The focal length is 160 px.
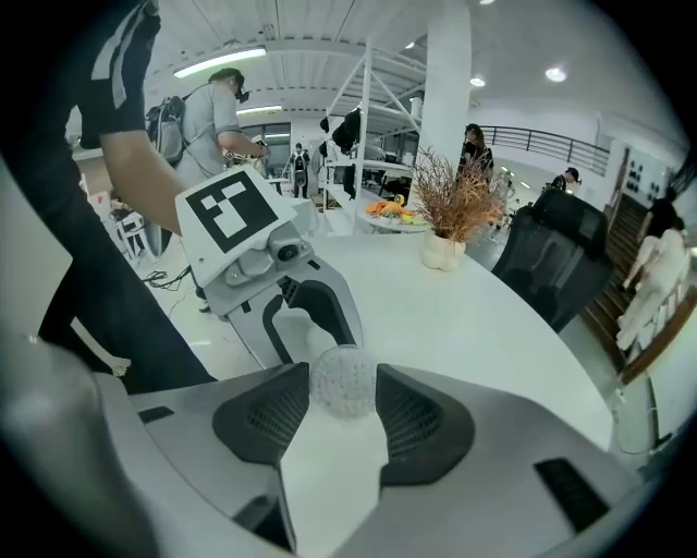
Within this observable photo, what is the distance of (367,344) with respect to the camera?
0.754 ft

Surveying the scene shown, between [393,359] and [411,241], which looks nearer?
[393,359]

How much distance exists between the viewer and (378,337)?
24.1 cm

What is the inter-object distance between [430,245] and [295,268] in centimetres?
34.0

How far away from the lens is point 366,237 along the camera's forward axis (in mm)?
512

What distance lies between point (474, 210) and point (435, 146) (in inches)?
44.45

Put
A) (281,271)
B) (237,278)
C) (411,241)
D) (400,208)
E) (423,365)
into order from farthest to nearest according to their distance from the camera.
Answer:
(400,208) > (411,241) > (423,365) > (281,271) > (237,278)

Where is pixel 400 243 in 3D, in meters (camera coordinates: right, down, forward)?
(0.171, -0.124, 0.493)

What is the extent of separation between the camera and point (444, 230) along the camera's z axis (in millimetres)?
319

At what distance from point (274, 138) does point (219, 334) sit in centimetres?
629.2

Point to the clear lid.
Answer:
[342, 379]

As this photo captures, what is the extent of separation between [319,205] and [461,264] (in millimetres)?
4019

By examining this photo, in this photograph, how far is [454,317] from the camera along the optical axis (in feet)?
0.89

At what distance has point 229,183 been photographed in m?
0.11

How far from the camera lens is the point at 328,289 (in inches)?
6.38

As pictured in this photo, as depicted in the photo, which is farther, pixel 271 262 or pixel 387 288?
pixel 387 288

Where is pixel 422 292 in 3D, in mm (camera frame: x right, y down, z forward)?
(158, 19, 323)

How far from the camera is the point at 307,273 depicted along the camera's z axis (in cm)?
15.7
